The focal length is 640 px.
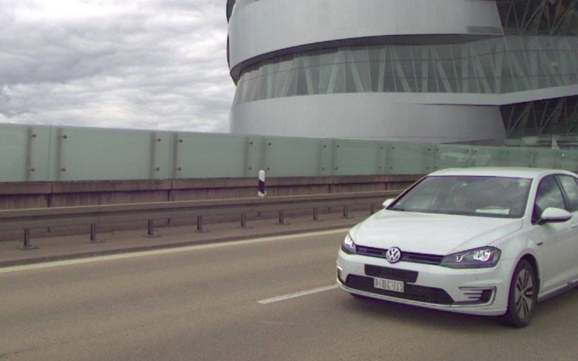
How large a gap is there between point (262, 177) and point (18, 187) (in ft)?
17.8

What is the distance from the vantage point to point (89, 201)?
11.8m

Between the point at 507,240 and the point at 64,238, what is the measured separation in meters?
7.21

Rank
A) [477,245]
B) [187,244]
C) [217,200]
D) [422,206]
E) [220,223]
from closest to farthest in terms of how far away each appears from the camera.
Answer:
[477,245]
[422,206]
[187,244]
[217,200]
[220,223]

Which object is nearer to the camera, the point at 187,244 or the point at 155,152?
the point at 187,244

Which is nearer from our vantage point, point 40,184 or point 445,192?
point 445,192

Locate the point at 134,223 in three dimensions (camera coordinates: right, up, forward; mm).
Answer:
(-3145, -861, 12776)

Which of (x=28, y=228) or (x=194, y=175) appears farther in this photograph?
(x=194, y=175)

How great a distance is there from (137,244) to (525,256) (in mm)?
6198

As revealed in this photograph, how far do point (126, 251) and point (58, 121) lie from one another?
2.93m

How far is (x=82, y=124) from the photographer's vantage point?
1162 cm

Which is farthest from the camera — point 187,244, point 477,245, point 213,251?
point 187,244

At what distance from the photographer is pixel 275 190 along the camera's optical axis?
1632cm

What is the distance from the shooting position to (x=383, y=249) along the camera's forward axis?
6707mm

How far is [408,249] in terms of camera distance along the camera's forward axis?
6.50m

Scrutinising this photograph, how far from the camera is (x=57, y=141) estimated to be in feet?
36.8

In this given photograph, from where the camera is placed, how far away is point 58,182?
11142mm

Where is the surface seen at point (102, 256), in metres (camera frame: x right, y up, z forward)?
(-2.78, -1.12, 9.24)

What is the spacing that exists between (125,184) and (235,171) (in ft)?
11.5

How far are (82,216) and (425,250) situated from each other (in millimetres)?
5991

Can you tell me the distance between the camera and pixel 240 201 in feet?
44.1

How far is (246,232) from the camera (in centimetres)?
1272

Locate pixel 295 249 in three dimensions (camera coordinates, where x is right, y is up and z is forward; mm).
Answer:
(73, -1094, 10860)
